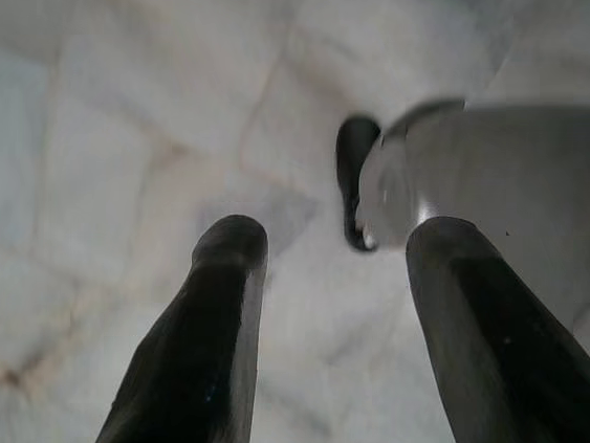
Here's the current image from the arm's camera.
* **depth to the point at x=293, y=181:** 57.8 cm.
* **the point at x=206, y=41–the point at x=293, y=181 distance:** 21.1 cm.
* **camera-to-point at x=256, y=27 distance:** 52.7 cm.
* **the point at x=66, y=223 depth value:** 60.7 cm.
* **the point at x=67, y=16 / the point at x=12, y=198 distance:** 26.3 cm.
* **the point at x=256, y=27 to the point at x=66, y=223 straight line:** 38.0 cm.
